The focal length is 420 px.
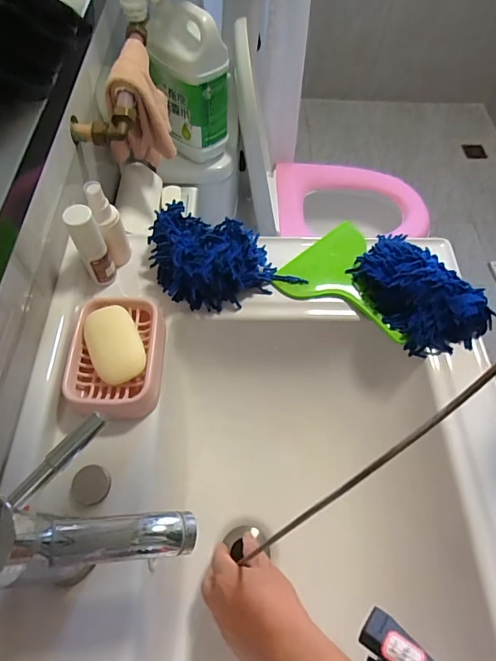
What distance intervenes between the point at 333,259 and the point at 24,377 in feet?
1.21

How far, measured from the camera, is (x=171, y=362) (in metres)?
0.51

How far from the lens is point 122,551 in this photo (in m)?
0.29

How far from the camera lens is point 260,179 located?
97.3cm

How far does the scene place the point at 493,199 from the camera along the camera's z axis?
5.476 feet

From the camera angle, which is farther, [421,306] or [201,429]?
[201,429]

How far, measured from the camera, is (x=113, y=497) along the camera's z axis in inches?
15.98

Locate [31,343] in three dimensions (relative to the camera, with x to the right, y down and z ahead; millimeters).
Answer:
(-218, 13, 422)

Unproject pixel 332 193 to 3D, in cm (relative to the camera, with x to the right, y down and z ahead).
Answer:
(23.9, -38.8, 116.4)

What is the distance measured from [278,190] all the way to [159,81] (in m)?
0.55

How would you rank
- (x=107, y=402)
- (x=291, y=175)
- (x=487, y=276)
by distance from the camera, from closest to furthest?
(x=107, y=402) → (x=291, y=175) → (x=487, y=276)

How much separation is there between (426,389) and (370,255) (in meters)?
0.18

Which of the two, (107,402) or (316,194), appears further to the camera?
(316,194)

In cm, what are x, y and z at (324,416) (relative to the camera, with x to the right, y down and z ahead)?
(9.7, 10.8, 54.9)

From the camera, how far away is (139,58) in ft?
1.74

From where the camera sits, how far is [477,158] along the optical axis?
1737mm

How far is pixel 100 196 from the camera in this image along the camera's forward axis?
0.43 metres

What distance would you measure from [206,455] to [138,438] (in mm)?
130

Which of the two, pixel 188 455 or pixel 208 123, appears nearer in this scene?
pixel 188 455

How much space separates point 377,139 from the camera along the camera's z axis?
1.92m

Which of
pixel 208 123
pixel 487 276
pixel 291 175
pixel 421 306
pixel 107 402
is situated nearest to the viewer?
pixel 107 402

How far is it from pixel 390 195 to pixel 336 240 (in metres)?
0.72

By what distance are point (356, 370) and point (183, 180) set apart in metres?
0.48
